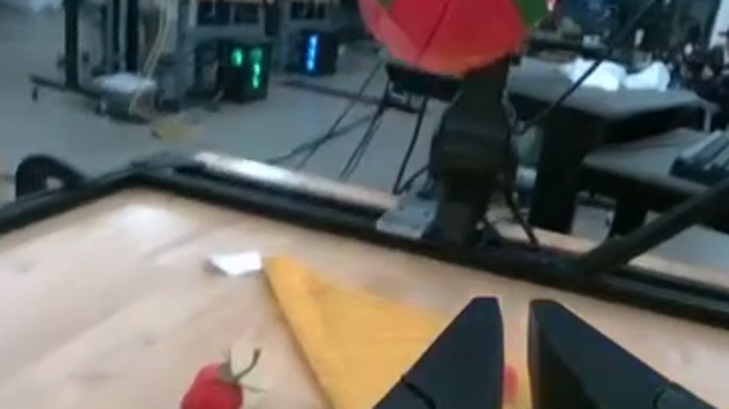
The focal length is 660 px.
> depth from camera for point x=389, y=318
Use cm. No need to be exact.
~54 centimetres.
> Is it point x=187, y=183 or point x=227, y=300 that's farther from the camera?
Point x=187, y=183.
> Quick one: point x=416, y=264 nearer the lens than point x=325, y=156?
Yes.
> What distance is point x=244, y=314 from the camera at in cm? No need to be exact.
~53 centimetres.
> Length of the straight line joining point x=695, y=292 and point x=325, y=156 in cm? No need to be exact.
~303 centimetres.
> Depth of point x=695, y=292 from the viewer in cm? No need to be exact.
~65 centimetres.
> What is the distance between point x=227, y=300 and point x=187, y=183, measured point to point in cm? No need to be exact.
~25 centimetres.
